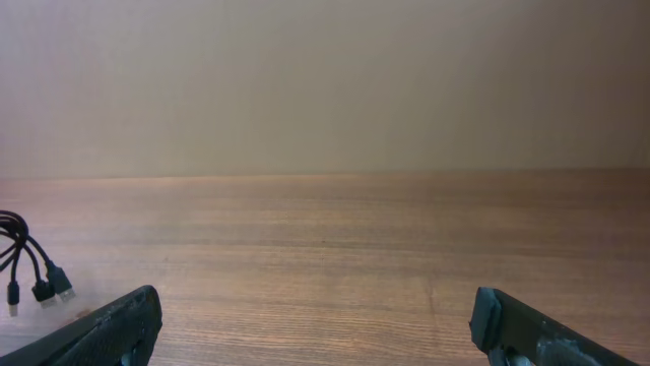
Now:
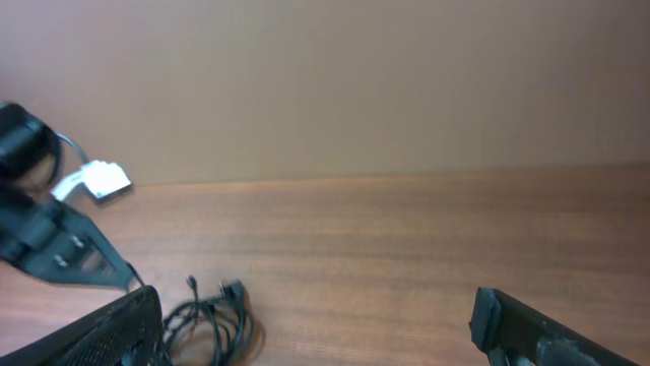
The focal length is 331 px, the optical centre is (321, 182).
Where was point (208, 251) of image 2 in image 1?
[118, 241]
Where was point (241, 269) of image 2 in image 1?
[155, 259]
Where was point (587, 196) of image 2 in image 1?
[515, 194]
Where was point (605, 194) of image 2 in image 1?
[530, 192]
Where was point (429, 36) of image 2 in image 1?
[371, 30]
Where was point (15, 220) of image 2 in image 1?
moved
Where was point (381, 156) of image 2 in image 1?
[322, 153]
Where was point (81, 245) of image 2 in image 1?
moved
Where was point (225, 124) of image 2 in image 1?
[156, 110]
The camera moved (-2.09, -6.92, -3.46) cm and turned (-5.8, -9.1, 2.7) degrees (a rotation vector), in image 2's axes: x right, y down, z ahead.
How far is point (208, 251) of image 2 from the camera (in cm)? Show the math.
Match in image 1: (118, 241)
Lens distortion: small
Corrected for the turn = (118, 241) rotated by (5.8, 9.1, -2.7) degrees = (188, 211)
Parallax in y = 211 − 251 = -40 px
Pixels from centre = 211 − 182 = 29 px
Depth = (focal length × move down − pixels from centre × move ahead) ÷ parallax = (331 × (-6.92) − 29 × (-3.46)) ÷ (-40) = (-2290.52 − (-100.34)) ÷ (-40) = -2190.18 ÷ (-40) = 54.8 cm
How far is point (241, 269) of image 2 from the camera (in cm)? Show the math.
Match in image 1: (155, 259)
Lens distortion: small
Corrected for the turn = (155, 259) rotated by (5.8, 9.1, -2.7) degrees = (221, 227)
Parallax in y = 227 − 269 = -42 px
Pixels from centre = 227 − 182 = 45 px
Depth = (focal length × move down − pixels from centre × move ahead) ÷ parallax = (331 × (-6.92) − 45 × (-3.46)) ÷ (-42) = (-2290.52 − (-155.7)) ÷ (-42) = -2134.82 ÷ (-42) = 50.8 cm
